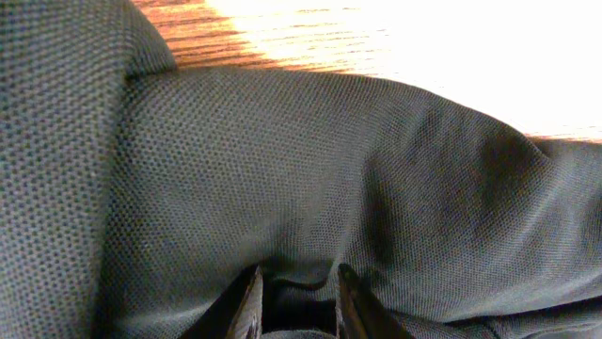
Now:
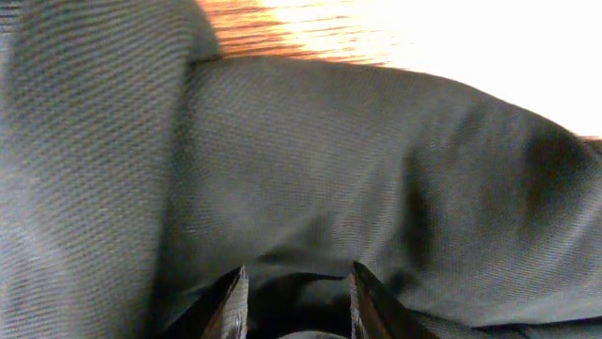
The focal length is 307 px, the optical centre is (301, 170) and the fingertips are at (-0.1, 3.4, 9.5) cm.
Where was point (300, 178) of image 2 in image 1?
[259, 186]
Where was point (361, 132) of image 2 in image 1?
[318, 136]
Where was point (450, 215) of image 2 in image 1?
[411, 216]
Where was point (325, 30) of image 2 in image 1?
[284, 39]
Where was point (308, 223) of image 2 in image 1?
[272, 231]
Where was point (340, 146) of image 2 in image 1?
[298, 151]
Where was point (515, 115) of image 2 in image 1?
[469, 117]
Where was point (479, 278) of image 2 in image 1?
[441, 276]
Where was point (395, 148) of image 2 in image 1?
[355, 151]
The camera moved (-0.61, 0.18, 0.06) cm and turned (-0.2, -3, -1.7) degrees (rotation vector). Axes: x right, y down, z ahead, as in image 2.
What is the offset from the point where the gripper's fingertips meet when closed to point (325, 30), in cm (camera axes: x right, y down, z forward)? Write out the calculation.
Same point in image 1: (284, 39)
Lens distortion: small
Corrected for the turn = (284, 39) rotated by (0.2, 3, 1.7) degrees = (304, 38)
Shift in x = 304 − 325 = -21 px
Pixels from centre = 304 − 301 = 3 px
Depth = (focal length × move right − pixels from centre × move ahead) ÷ shift = (307 × (-0.61) − 3 × 0.06) ÷ (-21) = (-187.27 − 0.18) ÷ (-21) = -187.45 ÷ (-21) = 8.9 cm
Right of the camera = (x − centre x) × depth ÷ focal length = (325 − 301) × 8.9 ÷ 307 = 0.7 cm
Down from the camera = (y − centre y) × depth ÷ focal length = (30 − 170) × 8.9 ÷ 307 = -4.1 cm
From the fingertips = (right, down, depth) − fingertips = (0.7, -4.1, 8.9) − (-0.1, 3.4, 9.5) = (0.8, -7.5, -0.6) cm
Between the fingers? no
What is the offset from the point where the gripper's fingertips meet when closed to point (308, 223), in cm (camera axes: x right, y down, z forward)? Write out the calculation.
Same point in image 1: (272, 231)
Lens distortion: small
Corrected for the turn = (272, 231) rotated by (0.2, 3, 1.7) degrees = (286, 229)
Shift in x = 286 − 308 = -22 px
Pixels from centre = 286 − 301 = -15 px
Depth = (focal length × move right − pixels from centre × move ahead) ÷ shift = (307 × (-0.61) − (-15) × 0.06) ÷ (-22) = (-187.27 − (-0.9)) ÷ (-22) = -186.37 ÷ (-22) = 8.5 cm
Right of the camera = (x − centre x) × depth ÷ focal length = (308 − 301) × 8.5 ÷ 307 = 0.2 cm
Down from the camera = (y − centre y) × depth ÷ focal length = (223 − 170) × 8.5 ÷ 307 = 1.5 cm
From the fingertips = (right, down, depth) − fingertips = (0.2, 1.5, 8.5) − (-0.1, 3.4, 9.5) = (0.3, -1.9, -1.0) cm
Between the fingers? no
